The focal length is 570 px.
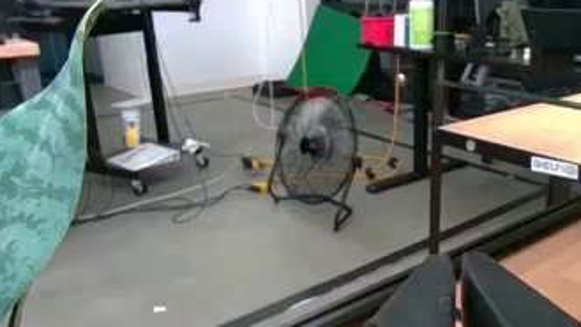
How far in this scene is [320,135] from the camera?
117.12 inches

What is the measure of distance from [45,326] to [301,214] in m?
1.28

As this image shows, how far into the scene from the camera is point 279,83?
17.093 feet

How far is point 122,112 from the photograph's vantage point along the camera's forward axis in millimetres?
3978

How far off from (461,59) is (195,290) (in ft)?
4.99

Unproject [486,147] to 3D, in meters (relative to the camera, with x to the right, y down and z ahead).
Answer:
(0.134, -0.011, 0.376)

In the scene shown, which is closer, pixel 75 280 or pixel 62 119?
pixel 62 119

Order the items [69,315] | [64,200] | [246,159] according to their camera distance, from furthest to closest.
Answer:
[246,159], [69,315], [64,200]

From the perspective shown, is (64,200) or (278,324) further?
(278,324)

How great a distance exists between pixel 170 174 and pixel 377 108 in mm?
2016

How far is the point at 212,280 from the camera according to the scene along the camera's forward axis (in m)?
2.44

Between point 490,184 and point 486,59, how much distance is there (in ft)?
3.39

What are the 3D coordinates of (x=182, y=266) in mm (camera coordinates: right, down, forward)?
(-447, 442, 2570)

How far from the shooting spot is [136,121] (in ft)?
13.15

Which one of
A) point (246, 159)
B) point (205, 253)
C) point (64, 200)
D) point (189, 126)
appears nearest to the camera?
point (64, 200)

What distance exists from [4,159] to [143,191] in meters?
3.38

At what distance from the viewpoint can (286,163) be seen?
10.306 ft

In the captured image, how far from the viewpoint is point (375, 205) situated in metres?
3.08

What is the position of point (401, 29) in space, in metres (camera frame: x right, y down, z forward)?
(0.552, -0.662, 2.793)

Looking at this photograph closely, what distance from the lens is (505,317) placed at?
2.84 inches

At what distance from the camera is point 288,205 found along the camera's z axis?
3.17 metres

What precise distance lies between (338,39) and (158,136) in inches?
67.92
